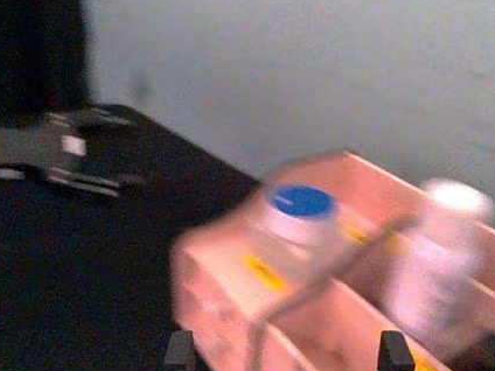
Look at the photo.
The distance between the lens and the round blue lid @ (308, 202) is 33.8 cm.
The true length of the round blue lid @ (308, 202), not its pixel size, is 4.6 cm.
